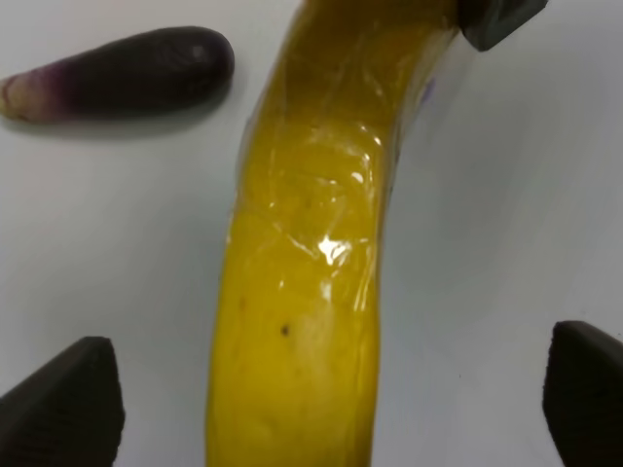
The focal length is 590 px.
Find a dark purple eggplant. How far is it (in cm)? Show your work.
Pixel: (128, 73)
Edges: (109, 44), (124, 119)
Size in pixels = sqrt((124 - 109)^2 + (119 - 44)^2) = 76 px
Physical size ≈ 4.0 cm
Distance = focal length * physical size / size in pixels = 590 * 4.0 / 76 = 31.1 cm
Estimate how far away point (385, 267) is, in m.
0.330
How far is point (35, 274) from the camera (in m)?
0.366
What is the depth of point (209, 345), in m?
0.347
